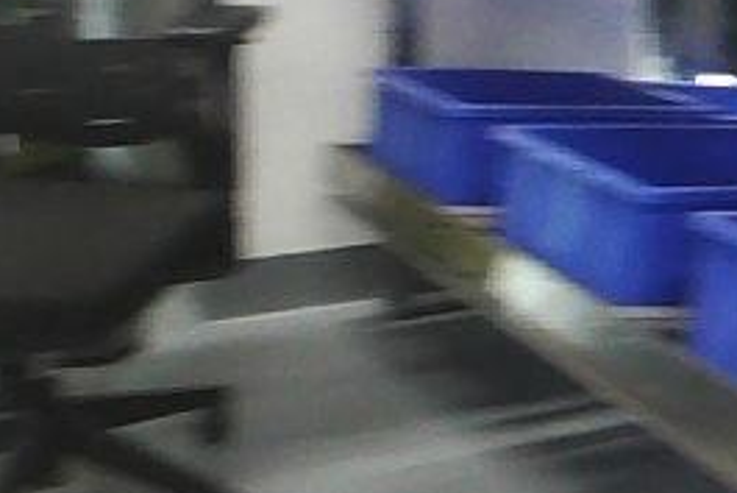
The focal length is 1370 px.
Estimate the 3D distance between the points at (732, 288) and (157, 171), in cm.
82.6
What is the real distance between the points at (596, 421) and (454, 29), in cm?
84.7
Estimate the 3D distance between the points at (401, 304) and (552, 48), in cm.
56.5
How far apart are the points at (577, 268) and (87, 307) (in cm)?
67.0
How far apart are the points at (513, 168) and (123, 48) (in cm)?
59.2
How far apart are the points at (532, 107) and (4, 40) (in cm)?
94.9
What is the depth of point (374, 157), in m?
2.58
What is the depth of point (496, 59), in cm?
261.6
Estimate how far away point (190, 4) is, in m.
1.89
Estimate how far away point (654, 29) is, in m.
2.64
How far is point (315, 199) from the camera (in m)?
2.60
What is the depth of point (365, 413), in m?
2.29
